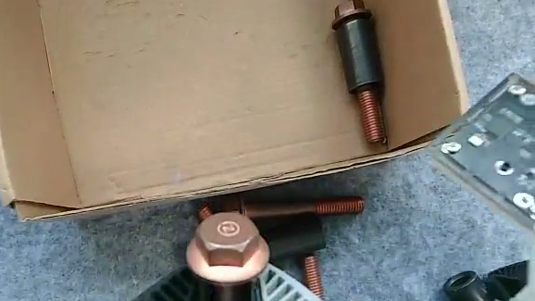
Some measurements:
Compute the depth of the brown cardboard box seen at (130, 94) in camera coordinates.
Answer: That's 0.219 m.
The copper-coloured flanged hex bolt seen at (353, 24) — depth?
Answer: About 0.200 m.
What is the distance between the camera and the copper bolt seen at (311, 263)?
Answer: Its depth is about 0.202 m.
